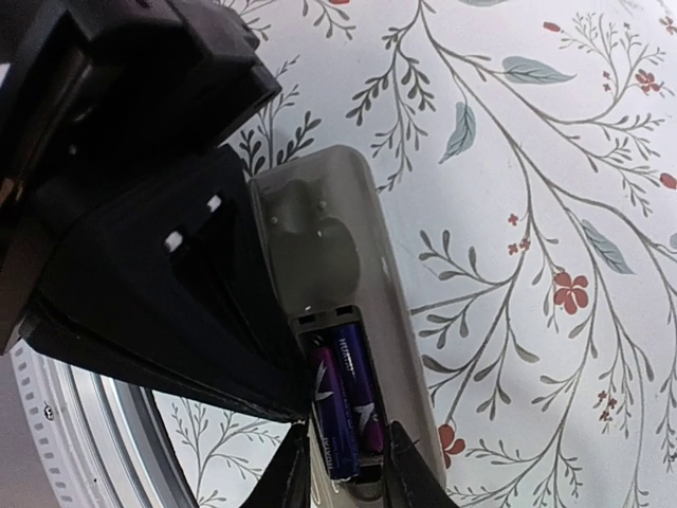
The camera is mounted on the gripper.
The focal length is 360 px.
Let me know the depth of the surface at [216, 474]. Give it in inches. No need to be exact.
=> About 5 inches.
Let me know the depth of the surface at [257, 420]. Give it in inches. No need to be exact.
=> About 5 inches.
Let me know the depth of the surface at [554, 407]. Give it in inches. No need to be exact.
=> About 4 inches.
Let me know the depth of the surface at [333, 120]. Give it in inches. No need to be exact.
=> About 6 inches.
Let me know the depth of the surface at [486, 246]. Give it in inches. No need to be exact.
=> About 5 inches.
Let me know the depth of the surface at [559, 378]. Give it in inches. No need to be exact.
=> About 4 inches.
